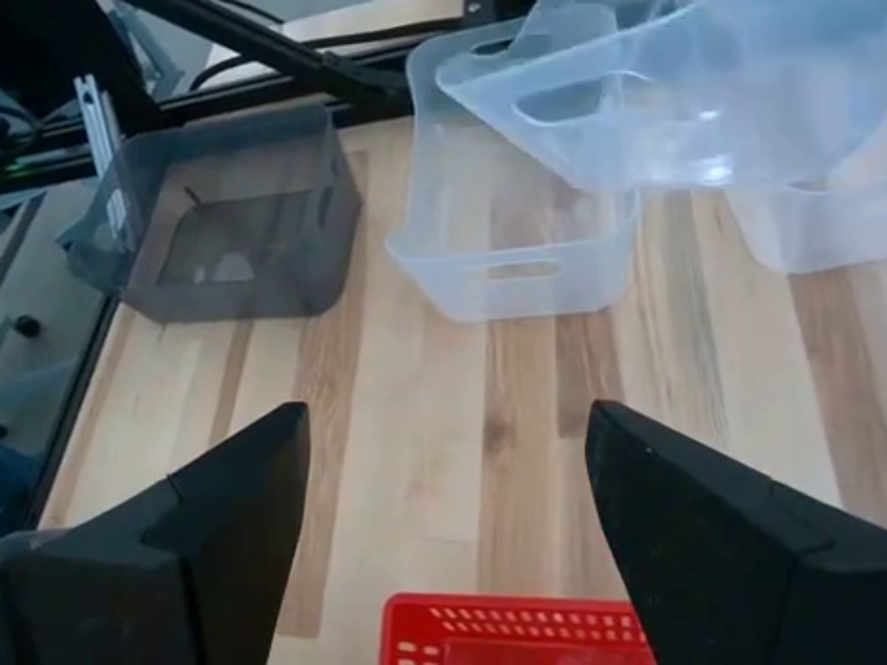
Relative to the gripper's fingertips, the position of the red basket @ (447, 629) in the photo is lower.
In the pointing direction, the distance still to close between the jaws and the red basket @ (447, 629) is 0.14 m.
